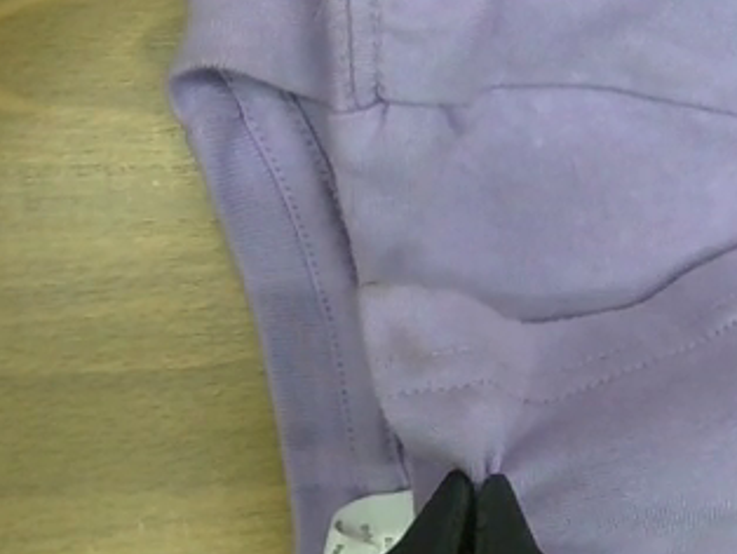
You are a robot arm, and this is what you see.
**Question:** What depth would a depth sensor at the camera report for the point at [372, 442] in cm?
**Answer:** 19.8

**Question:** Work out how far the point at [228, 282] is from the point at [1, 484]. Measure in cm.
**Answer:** 6.5

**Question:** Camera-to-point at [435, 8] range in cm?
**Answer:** 18.2

